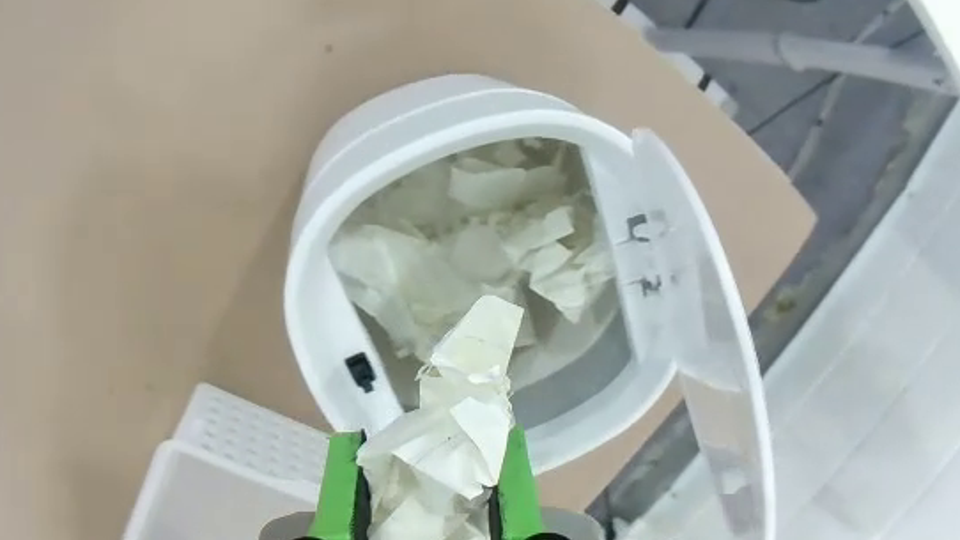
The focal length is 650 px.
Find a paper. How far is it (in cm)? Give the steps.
Position in the image: (433, 464)
Edges: (368, 440), (502, 463)
Apparent size = sqrt((502 - 368)^2 + (463 - 440)^2) = 136 px
Actual size ≈ 2.9 cm
Depth = focal length * actual size / apparent size = 650 * 2.9 / 136 = 13.9 cm
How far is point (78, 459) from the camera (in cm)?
34.0
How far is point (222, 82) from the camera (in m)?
0.270
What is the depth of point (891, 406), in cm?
119.3
